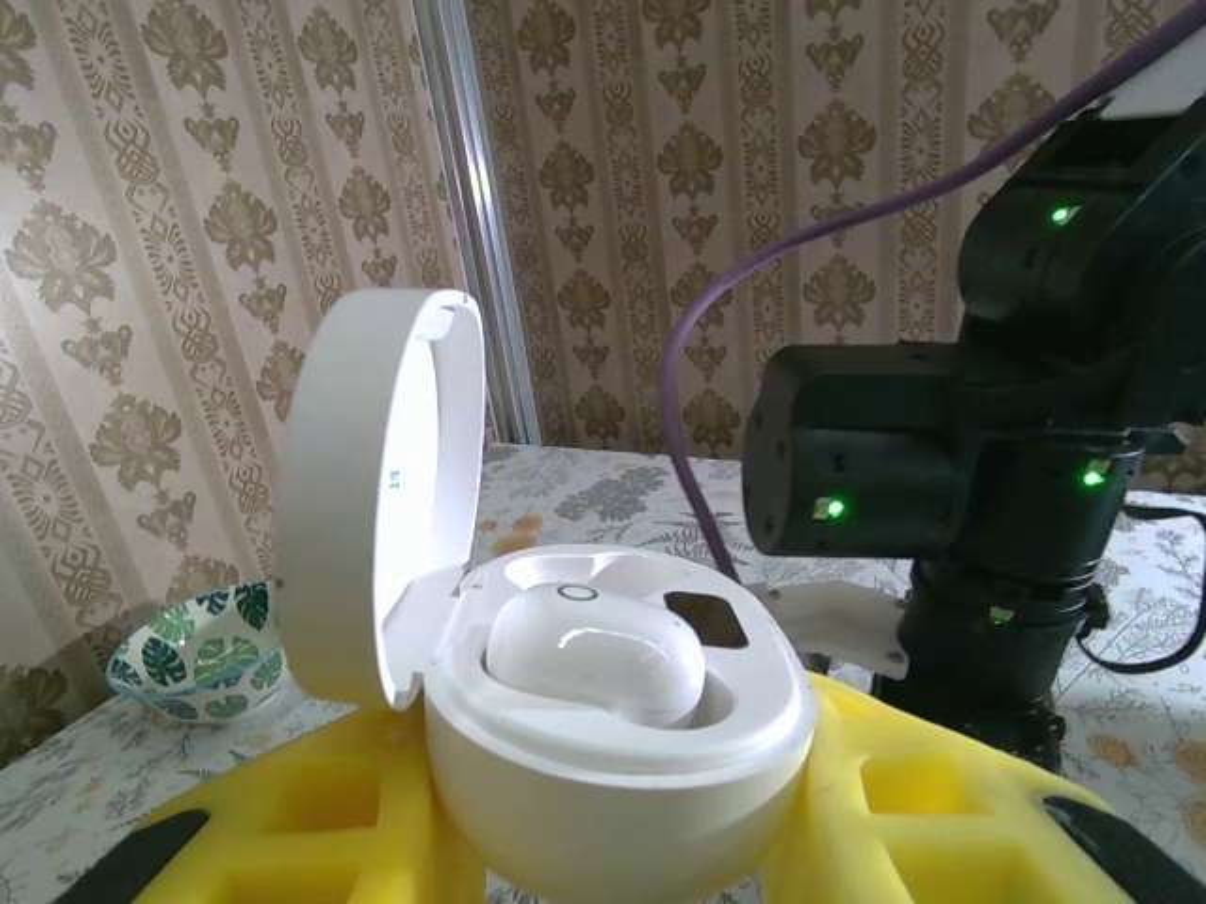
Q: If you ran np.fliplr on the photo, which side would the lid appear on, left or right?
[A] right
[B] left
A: [A]
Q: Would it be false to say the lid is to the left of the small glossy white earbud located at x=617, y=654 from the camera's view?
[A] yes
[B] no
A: [B]
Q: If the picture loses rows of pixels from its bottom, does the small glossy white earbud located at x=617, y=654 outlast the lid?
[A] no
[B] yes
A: [A]
